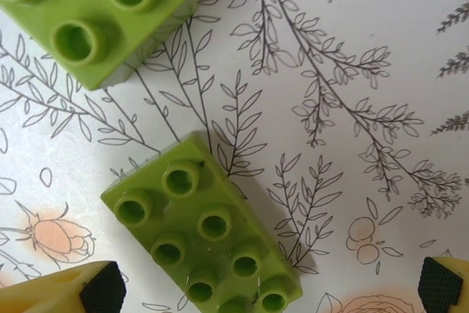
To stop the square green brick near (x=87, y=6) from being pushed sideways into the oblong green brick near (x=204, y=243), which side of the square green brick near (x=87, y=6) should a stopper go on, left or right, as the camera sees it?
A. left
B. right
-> B. right
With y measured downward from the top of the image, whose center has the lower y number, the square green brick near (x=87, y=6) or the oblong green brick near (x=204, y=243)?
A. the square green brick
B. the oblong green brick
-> A. the square green brick
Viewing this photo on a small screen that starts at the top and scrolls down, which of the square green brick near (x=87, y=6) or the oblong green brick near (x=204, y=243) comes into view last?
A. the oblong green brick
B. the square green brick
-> A. the oblong green brick
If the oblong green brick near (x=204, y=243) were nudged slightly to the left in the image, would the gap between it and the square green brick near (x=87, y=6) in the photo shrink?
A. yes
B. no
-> A. yes
